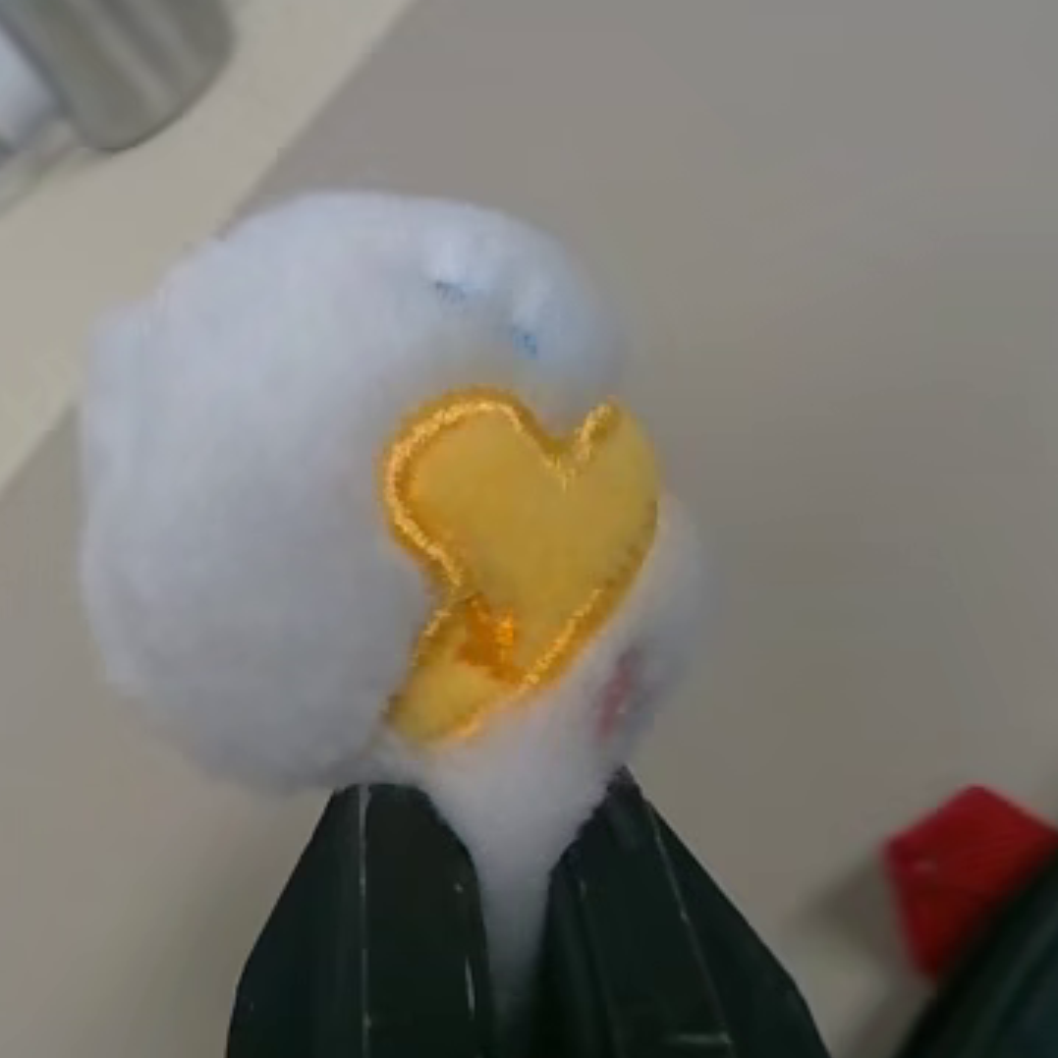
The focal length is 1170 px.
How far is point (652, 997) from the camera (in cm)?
6.5
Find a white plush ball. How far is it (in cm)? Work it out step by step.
Position in the image: (372, 564)
Endpoints: (134, 303), (649, 726)
Size in pixels = sqrt((649 - 134)**2 + (726 - 303)**2) = 666 px
Real size ~ 4.7 cm
Distance from the camera = focal length * real size / size in pixels = 1170 * 4.7 / 666 = 8.3 cm
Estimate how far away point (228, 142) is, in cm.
44.8
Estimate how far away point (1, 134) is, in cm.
53.5
